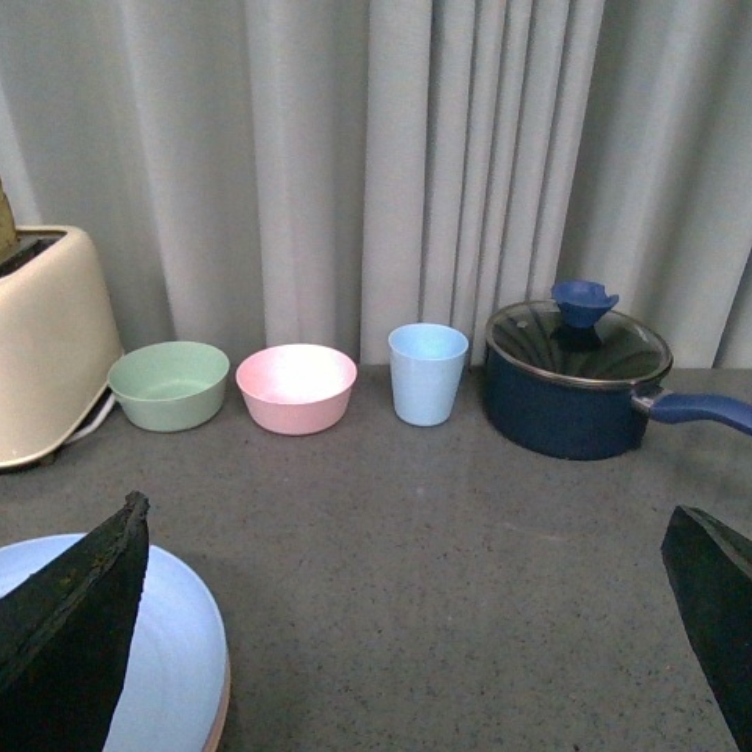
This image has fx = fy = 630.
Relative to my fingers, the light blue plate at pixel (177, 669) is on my left.
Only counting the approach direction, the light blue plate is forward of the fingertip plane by 154mm.
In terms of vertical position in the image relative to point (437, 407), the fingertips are further down.
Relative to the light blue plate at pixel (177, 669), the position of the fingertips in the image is higher.
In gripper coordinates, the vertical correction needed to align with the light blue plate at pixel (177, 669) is 256mm down.
